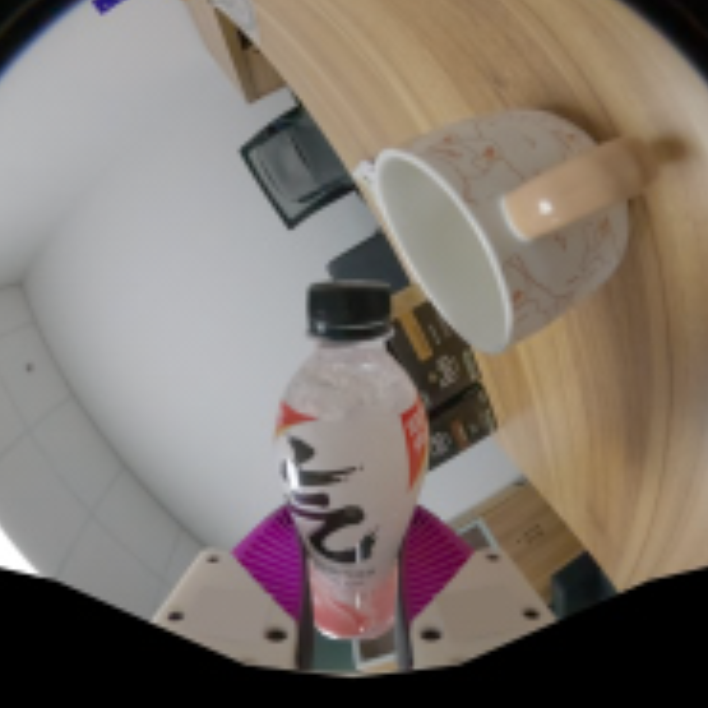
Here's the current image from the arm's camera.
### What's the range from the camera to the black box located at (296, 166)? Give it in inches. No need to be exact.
Its depth is about 39 inches.

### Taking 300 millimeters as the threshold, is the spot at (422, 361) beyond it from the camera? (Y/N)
Y.

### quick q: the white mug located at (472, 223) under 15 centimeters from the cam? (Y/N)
Y.

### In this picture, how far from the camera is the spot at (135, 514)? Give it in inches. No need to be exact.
Maybe 63 inches.

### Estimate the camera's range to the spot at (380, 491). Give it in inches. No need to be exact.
It's about 4 inches away.

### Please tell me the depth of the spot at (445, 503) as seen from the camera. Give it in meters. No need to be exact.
2.14 meters.

